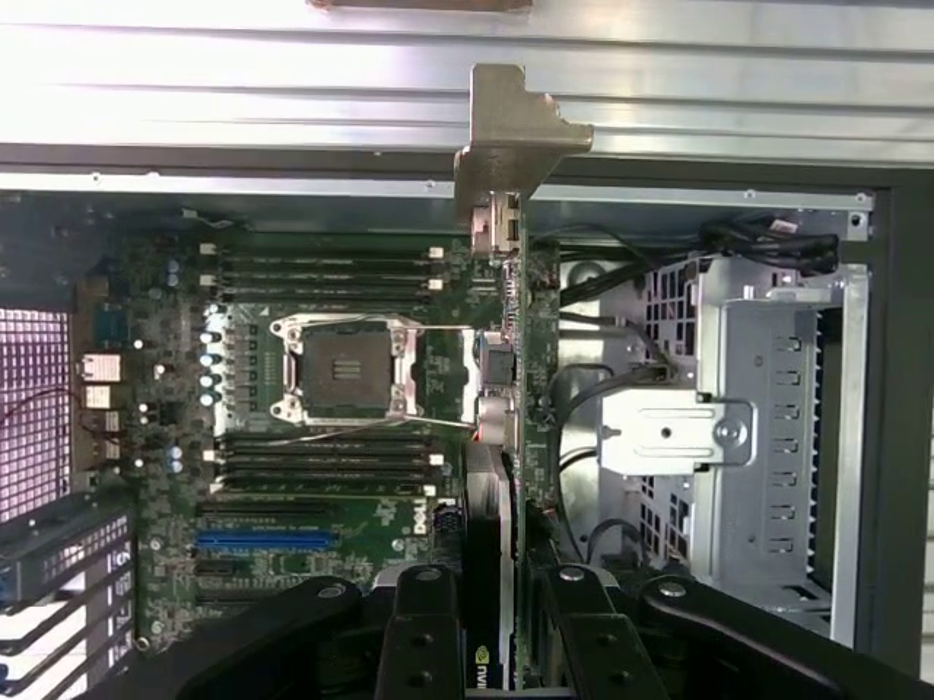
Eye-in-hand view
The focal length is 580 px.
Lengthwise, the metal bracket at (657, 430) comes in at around 8.5cm.
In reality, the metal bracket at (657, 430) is 4.7cm wide.
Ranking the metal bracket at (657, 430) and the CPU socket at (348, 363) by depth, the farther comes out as the CPU socket.
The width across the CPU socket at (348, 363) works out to 8.5cm.
